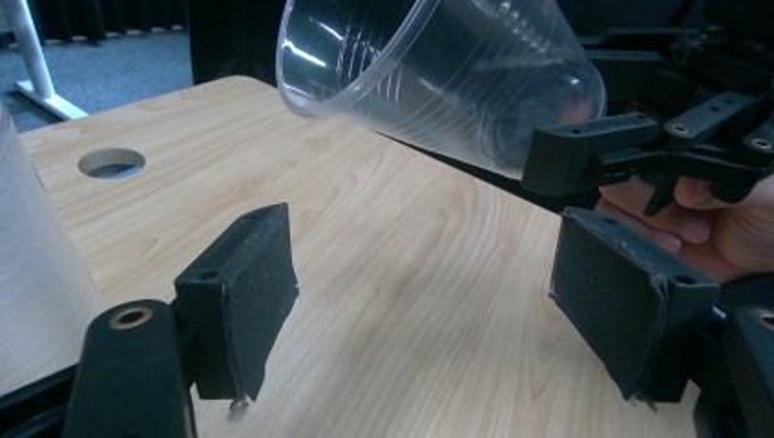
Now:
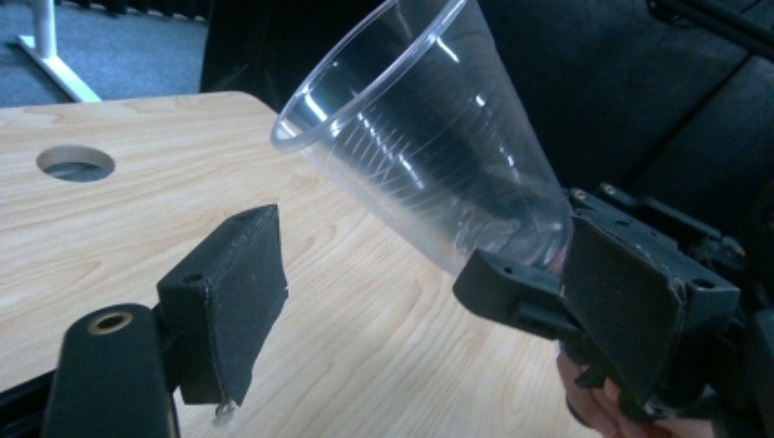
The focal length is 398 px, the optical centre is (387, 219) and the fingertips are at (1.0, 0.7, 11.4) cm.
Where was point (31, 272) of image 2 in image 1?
[103, 255]
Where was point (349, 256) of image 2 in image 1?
[374, 198]
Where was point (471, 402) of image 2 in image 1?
[514, 300]
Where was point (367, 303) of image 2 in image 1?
[397, 239]
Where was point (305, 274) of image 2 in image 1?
[337, 219]
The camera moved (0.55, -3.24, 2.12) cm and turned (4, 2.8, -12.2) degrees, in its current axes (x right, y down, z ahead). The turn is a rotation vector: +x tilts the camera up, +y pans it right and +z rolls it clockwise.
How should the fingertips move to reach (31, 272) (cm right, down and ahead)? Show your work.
Match in image 1: (103, 255)
Lens distortion: small
Corrected for the turn = (103, 255) rotated by (-4, -2.8, 12.2) degrees = (67, 219)
Shift in y = 219 - 272 = -53 px
Pixels from centre = 219 - 219 = 0 px
Depth = (focal length * move down - pixels from centre * move ahead) / shift = (398 * (-3.24) - 0 * 2.12) / (-53) = (-1289.52 - 0) / (-53) = -1289.52 / (-53) = 24.3 cm
Right of the camera ≈ -22.0 cm
Down from the camera ≈ 3.3 cm
From the fingertips = (right, down, depth) - fingertips = (-22.0, 3.3, 24.3) - (1.0, 0.7, 11.4) = (-23.0, 2.6, 12.9) cm
If I closed now, would that point be between the fingertips? no
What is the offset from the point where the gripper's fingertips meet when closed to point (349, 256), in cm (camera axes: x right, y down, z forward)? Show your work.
Match in image 1: (374, 198)
Lens distortion: small
Corrected for the turn = (374, 198) rotated by (-4, -2.8, 12.2) degrees = (356, 221)
Shift in y = 221 - 256 = -35 px
Pixels from centre = 221 - 219 = 2 px
Depth = (focal length * move down - pixels from centre * move ahead) / shift = (398 * (-3.24) - 2 * 2.12) / (-35) = (-1289.52 - 4.24) / (-35) = -1293.76 / (-35) = 37.0 cm
Right of the camera = (x - centre x) * depth / focal length = (349 - 387) * 37.0 / 398 = -3.5 cm
Down from the camera = (y - centre y) * depth / focal length = (256 - 219) * 37.0 / 398 = 3.4 cm
From the fingertips = (right, down, depth) - fingertips = (-3.5, 3.4, 37.0) - (1.0, 0.7, 11.4) = (-4.5, 2.7, 25.6) cm
If I closed now, would that point be between the fingertips? no
